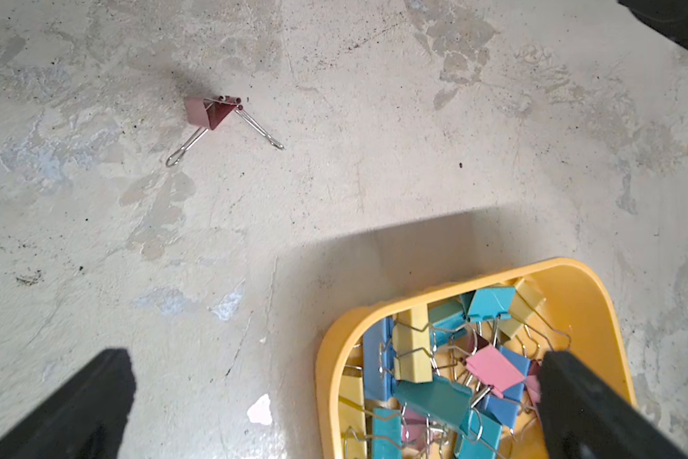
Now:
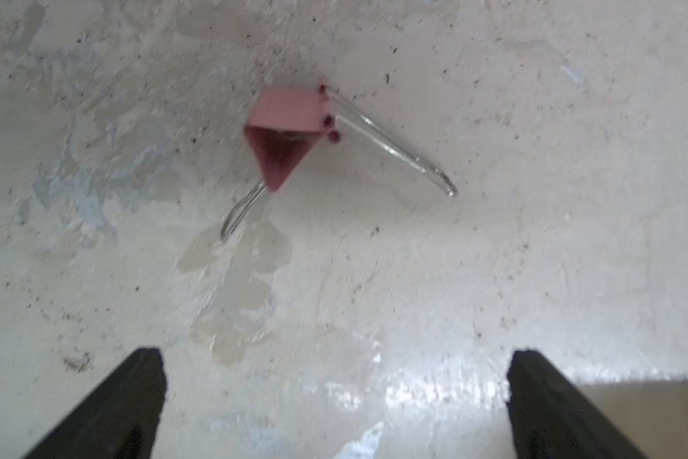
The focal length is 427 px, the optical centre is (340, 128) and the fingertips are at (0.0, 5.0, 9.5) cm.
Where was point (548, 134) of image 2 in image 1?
[319, 128]
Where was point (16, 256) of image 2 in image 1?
out of view
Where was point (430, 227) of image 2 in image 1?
[269, 171]
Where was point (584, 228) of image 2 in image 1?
[334, 168]
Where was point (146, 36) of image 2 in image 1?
[104, 65]
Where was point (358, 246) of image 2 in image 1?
[233, 182]
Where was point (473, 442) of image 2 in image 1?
[292, 279]
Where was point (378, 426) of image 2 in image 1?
[244, 280]
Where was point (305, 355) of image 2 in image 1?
[203, 247]
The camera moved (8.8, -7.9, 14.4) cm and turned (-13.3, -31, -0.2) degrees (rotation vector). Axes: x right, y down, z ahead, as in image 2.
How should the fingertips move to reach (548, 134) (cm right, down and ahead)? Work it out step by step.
Same point in image 1: (319, 128)
Lens distortion: small
Corrected for the turn = (319, 128) rotated by (13.3, 31, 0.2) degrees = (574, 18)
Parallax in y = 18 - 134 = -116 px
Pixels from centre = 18 - 128 = -110 px
Depth = (focal length × move down - pixels from centre × move ahead) / parallax = (427 × (-7.9) - (-110) × 14.4) / (-116) = (-3373.3 - (-1584)) / (-116) = -1789.3 / (-116) = 15.4 cm
Right of the camera = (x - centre x) × depth / focal length = (548 - 340) × 15.4 / 427 = 7.5 cm
Down from the camera = (y - centre y) × depth / focal length = (134 - 128) × 15.4 / 427 = 0.2 cm
From the fingertips = (right, down, depth) - fingertips = (7.5, 0.2, 15.4) - (0.0, 5.0, 9.5) = (7.5, -4.8, 5.9) cm
Between the fingers? no
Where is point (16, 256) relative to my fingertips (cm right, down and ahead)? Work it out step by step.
Same point in image 1: out of view, so can't triangulate
Estimated depth ≈ 18.5 cm
Right of the camera ≈ -14.0 cm
Down from the camera ≈ 5.2 cm
From the fingertips = (right, down, depth) - fingertips = (-14.0, 5.2, 18.5) - (0.0, 5.0, 9.5) = (-14.0, 0.2, 9.0) cm
Between the fingers? no
